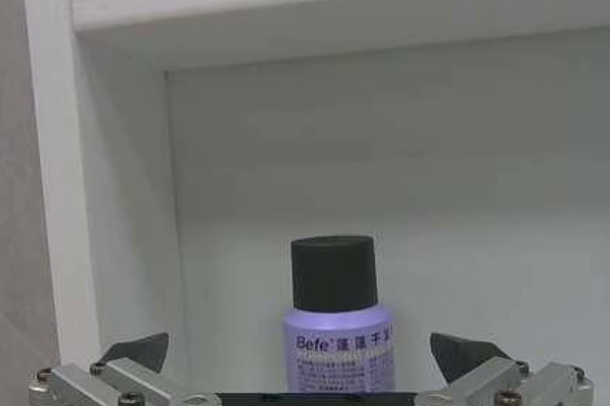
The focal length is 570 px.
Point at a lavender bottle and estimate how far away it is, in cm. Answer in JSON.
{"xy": [337, 328], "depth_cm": 21.6}
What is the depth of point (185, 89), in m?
0.29
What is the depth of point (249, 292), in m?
0.30
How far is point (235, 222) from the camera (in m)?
0.30
